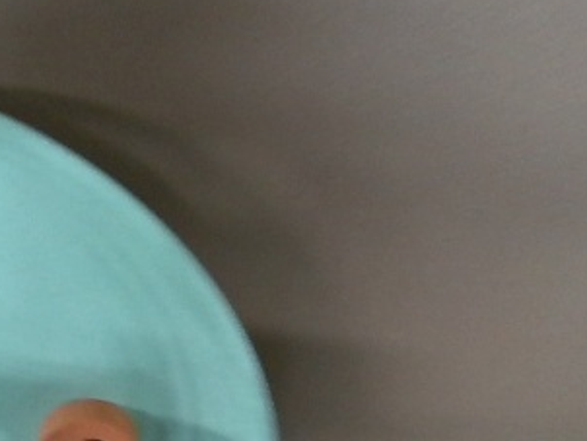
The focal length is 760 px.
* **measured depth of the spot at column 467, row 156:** 18 centimetres
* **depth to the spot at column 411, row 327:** 19 centimetres
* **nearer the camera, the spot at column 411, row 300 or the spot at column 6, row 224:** The spot at column 6, row 224
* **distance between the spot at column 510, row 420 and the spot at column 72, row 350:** 12 centimetres
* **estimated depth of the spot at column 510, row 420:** 21 centimetres
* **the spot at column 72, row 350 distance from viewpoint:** 18 centimetres
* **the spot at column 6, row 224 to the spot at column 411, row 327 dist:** 10 centimetres
